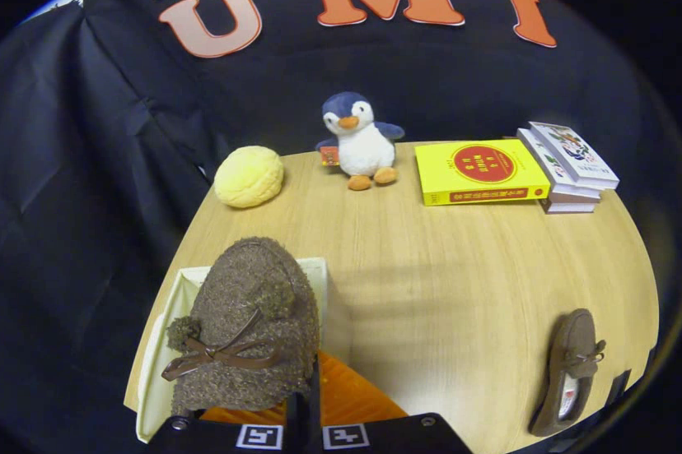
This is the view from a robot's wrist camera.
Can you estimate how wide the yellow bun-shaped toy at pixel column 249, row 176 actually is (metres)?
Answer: 0.153 m
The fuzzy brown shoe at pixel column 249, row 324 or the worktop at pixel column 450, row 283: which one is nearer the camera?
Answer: The fuzzy brown shoe
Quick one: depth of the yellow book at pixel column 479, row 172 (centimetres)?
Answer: 42.5 cm
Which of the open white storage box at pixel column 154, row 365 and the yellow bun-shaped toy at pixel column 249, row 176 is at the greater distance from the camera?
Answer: The yellow bun-shaped toy
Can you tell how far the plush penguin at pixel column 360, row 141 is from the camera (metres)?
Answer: 0.499 m
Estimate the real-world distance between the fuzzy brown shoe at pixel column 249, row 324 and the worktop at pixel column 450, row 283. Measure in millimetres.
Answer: 361 mm
